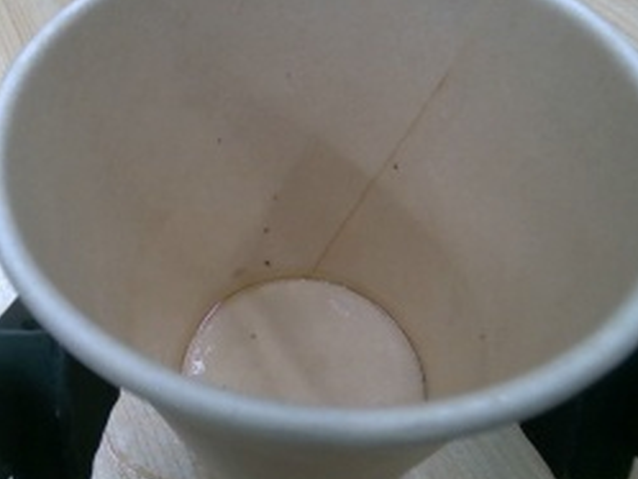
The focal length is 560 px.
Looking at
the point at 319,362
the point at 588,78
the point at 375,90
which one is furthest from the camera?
the point at 319,362

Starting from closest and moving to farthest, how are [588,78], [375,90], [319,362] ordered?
[588,78]
[375,90]
[319,362]

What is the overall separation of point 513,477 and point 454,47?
0.099 metres

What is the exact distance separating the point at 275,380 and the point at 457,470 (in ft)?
0.154

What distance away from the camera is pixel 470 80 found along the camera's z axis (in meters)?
0.079

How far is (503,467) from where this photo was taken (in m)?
0.133

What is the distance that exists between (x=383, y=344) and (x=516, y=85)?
6.9 cm

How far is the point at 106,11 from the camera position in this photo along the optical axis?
6.4 centimetres

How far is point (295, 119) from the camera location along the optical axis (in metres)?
0.091

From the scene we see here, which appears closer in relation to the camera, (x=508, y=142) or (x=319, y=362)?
(x=508, y=142)

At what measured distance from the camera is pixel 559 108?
0.070 m

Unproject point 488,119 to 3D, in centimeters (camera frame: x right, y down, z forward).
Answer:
(2.3, -1.7, 8.0)

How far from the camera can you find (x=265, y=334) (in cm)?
13.0

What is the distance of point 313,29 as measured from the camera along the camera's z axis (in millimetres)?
80

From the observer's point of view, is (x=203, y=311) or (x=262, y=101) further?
(x=203, y=311)

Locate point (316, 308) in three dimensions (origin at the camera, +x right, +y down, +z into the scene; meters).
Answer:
(-0.001, 0.016, 0.135)

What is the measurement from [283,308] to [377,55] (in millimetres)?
70

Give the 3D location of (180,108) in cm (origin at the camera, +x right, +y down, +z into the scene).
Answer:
(-2.1, -2.0, 8.1)

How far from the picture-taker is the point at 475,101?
3.16 inches

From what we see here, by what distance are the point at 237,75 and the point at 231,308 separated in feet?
0.216

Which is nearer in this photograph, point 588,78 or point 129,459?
point 588,78

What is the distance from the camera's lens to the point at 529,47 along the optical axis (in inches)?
2.80
